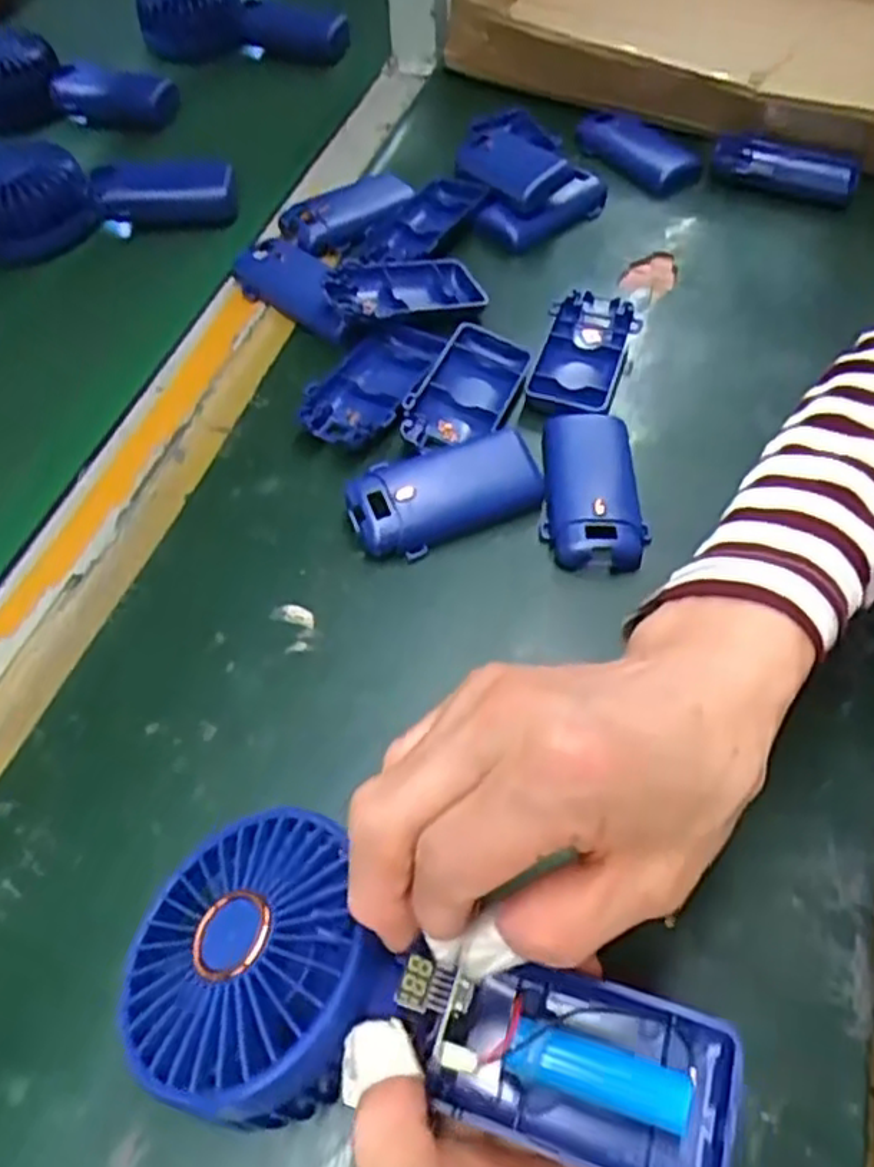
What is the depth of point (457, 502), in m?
0.401
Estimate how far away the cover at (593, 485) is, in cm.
40.7
